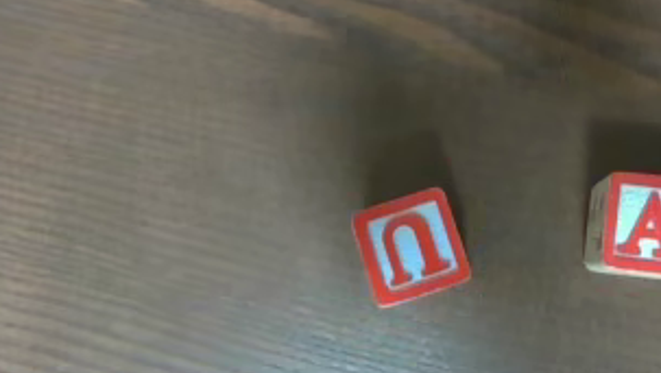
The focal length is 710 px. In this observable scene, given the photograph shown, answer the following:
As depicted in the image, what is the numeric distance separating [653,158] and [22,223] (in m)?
0.225

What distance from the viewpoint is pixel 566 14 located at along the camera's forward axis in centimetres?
24.8

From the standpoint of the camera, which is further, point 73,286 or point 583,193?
point 73,286

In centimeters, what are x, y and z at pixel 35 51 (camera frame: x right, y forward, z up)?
(-10.7, 27.8, 5.0)

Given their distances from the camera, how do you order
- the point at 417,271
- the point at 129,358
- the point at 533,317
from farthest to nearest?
1. the point at 129,358
2. the point at 533,317
3. the point at 417,271

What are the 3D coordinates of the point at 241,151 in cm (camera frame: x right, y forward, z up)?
(-3.1, 26.0, 1.2)

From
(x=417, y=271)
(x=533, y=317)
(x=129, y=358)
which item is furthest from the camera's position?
(x=129, y=358)

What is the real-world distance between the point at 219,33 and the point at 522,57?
0.363ft

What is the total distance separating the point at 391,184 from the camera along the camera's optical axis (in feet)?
0.817

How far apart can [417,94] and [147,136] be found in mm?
98

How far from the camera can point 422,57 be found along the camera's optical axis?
0.833ft

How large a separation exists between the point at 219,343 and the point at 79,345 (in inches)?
1.95

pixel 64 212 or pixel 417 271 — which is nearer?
pixel 417 271

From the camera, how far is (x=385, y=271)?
0.703ft

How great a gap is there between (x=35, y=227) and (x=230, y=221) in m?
0.071

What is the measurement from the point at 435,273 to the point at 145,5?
0.149 metres

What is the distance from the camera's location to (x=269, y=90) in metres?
0.261

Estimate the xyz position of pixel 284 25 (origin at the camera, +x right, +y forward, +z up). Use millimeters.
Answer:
(-16, 264, 59)

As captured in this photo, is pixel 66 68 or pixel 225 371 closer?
pixel 225 371

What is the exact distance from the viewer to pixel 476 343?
0.236m

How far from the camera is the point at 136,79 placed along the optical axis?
27.0 centimetres

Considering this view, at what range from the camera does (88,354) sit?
25.8 centimetres

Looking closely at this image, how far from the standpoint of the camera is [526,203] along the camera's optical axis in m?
0.240
